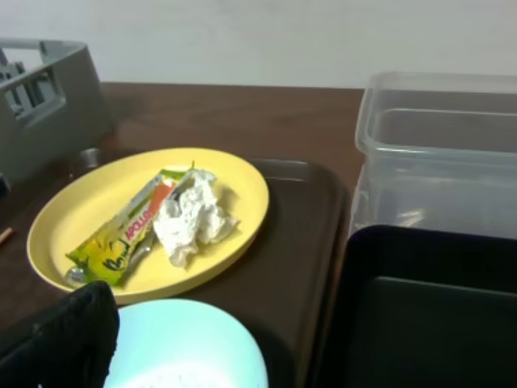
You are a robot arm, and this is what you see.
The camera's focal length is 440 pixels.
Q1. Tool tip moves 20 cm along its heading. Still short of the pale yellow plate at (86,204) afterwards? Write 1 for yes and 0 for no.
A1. 1

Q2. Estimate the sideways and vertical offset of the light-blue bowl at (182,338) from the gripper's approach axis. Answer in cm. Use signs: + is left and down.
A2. (8.1, 12.4)

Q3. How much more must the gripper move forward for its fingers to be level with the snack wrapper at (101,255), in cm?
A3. 18.9

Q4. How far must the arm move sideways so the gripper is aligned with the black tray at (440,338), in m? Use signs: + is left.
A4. -0.071

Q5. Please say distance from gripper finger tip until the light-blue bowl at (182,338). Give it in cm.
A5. 18.4

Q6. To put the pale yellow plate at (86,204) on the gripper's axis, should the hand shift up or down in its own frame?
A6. down

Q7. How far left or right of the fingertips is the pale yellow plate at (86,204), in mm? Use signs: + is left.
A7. 213

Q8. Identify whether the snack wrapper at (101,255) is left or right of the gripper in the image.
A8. left

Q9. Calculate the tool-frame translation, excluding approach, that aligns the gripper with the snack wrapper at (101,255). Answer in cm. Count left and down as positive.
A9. (16.5, 12.7)

